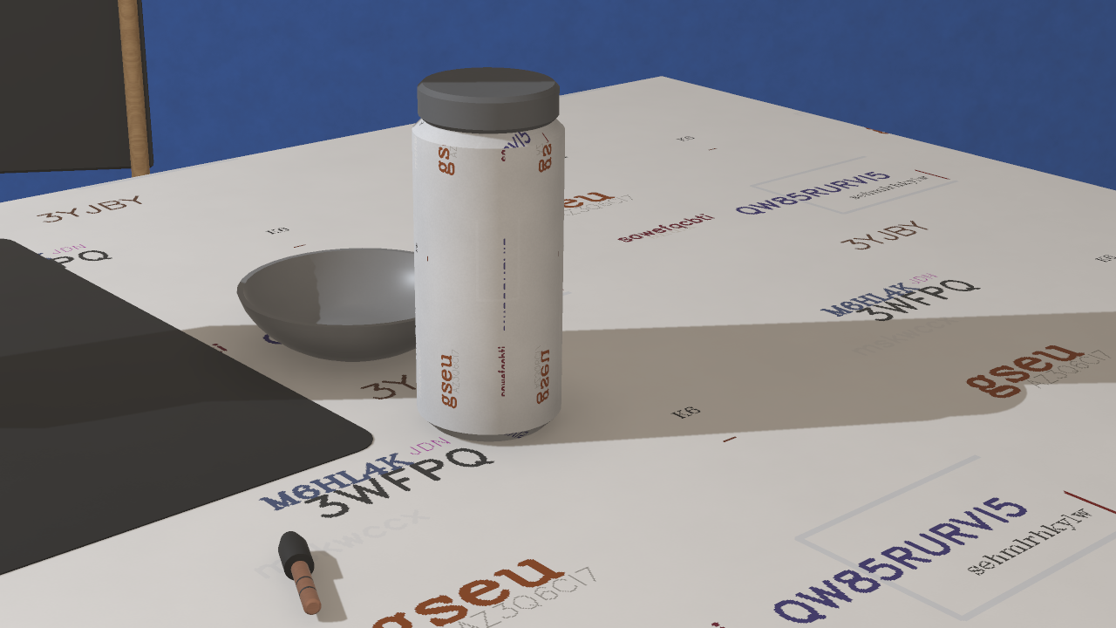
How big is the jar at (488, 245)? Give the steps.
Physical size ~ 15.9 cm
Endpoints: (488, 67), (488, 440)
Apparent size = 440 - 67 = 373 px
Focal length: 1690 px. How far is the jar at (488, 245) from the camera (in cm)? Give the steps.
Depth = focal length * physical size / apparent size = 1690 * 15.9 / 373 = 72.0 cm
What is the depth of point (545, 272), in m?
0.712
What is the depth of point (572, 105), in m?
1.306
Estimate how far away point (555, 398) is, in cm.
74.1
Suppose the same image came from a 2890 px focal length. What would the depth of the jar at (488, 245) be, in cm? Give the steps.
Depth = focal length * physical size / apparent size = 2890 * 15.9 / 373 = 123.2 cm
